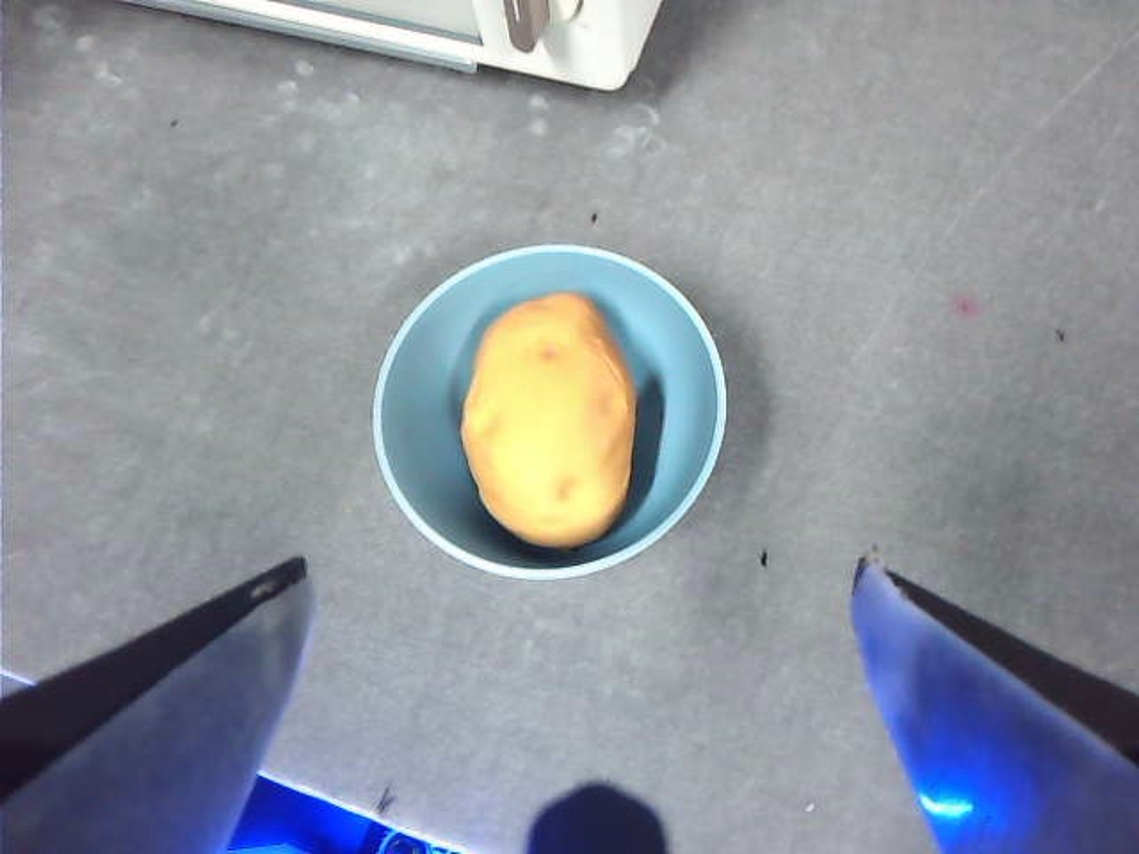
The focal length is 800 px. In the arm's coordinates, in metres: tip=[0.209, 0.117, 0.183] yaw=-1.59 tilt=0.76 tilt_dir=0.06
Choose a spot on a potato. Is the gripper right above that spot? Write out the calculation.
Potato: at (552, 395)
Spot straight below the gripper: (614, 673)
Offset right in the picture ≈ -0.019 m
Offset up in the picture ≈ 0.087 m
Picture right, in the arm's axes = (cos(yaw), sin(yaw)) = (cos(-1.59), sin(-1.59)) = (-0.019, -1.000)
Picture up, in the arm's axes = (-sin(yaw), cos(yaw)) = (1.000, -0.019)
Move = offset right × picture right + offset up × picture up = -0.019 × (-0.019, -1.000) + 0.087 × (1.000, -0.019) = (0.087, 0.017) m
New position = tip + move = (0.209, 0.117) + (0.087, 0.017) = (0.296, 0.134) m
Distance to move = √(0.087² + 0.017²) = 0.089 m
Lined up (within 0.02 m)? 0.089 ≥ 0.02, so no
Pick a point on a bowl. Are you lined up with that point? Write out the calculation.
Bowl: at (662, 333)
Spot straight below the gripper: (614, 673)
Offset right in the picture ≈ 0.021 m
Offset up in the picture ≈ 0.121 m
Picture right, in the arm's axes = (cos(yaw), sin(yaw)) = (cos(-1.59), sin(-1.59)) = (-0.019, -1.000)
Picture up, in the arm's axes = (-sin(yaw), cos(yaw)) = (1.000, -0.019)
Move = offset right × picture right + offset up × picture up = 0.021 × (-0.019, -1.000) + 0.121 × (1.000, -0.019) = (0.121, -0.023) m
New position = tip + move = (0.209, 0.117) + (0.121, -0.023) = (0.330, 0.094) m
Distance to move = √(0.121² + (-0.023)²) = 0.123 m
Lined up (within 0.02 m)? 0.123 ≥ 0.02, so no
